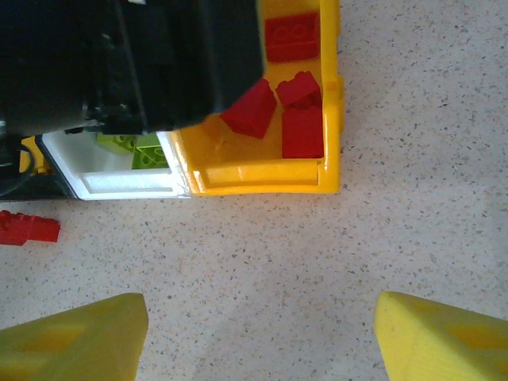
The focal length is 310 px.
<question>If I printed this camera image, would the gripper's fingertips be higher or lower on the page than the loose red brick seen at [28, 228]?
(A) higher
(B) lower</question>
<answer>B</answer>
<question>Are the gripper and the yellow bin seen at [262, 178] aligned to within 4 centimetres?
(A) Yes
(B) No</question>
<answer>A</answer>
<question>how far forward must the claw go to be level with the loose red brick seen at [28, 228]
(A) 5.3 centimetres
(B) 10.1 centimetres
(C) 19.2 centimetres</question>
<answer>C</answer>
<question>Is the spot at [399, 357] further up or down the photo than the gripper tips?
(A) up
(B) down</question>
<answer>B</answer>
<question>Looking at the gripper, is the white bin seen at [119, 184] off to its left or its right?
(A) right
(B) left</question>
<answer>B</answer>
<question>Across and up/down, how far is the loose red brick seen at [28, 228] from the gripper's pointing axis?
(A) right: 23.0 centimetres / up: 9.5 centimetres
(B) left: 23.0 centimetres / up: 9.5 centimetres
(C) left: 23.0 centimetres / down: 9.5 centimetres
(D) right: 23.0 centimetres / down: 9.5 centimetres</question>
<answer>C</answer>
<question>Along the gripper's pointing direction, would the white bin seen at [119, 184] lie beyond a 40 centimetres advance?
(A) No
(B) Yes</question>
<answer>A</answer>
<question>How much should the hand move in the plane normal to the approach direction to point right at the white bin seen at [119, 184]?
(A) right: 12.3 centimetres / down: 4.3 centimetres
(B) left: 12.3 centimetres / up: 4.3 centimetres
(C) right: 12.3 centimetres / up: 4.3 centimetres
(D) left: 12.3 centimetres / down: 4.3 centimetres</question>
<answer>D</answer>
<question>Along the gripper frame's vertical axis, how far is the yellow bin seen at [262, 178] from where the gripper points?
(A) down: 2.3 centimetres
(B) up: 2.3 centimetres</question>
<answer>A</answer>
